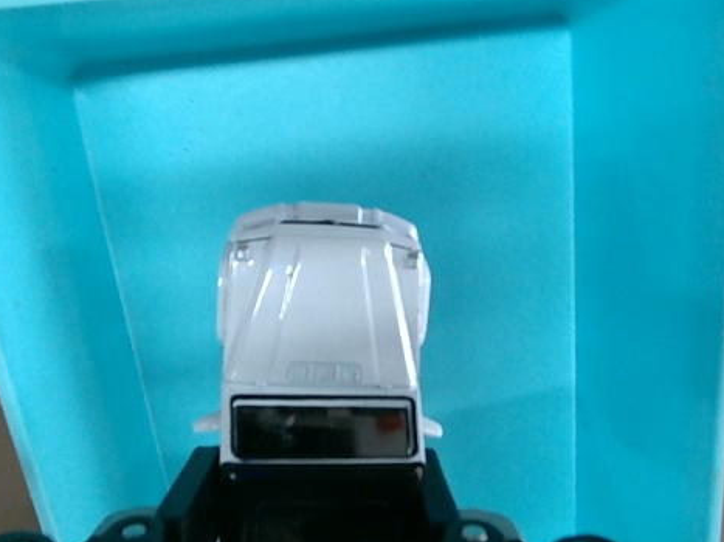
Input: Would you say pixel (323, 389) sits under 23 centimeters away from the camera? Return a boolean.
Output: True
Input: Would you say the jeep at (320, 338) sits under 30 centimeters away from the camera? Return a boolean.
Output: True
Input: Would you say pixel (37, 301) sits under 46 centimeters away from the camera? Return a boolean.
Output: True
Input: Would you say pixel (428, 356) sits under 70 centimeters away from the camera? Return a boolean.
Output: True
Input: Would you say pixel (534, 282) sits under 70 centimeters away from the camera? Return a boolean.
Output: True
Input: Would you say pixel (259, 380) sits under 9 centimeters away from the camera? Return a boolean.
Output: False
